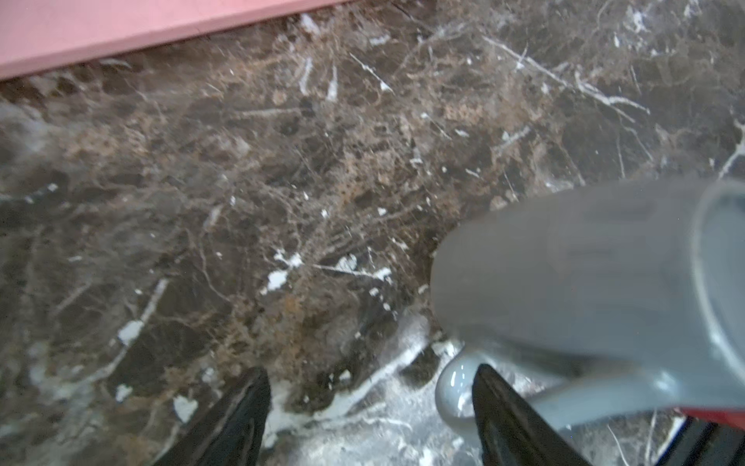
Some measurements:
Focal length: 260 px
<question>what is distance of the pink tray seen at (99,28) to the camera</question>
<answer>13.0cm</answer>
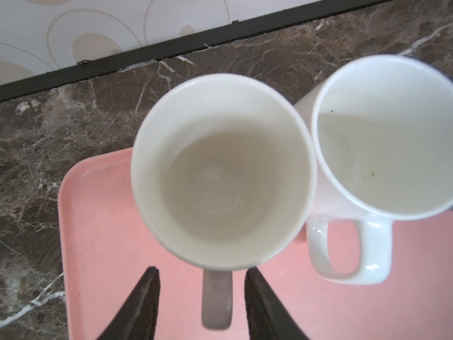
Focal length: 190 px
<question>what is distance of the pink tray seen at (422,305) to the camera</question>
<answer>15.9cm</answer>
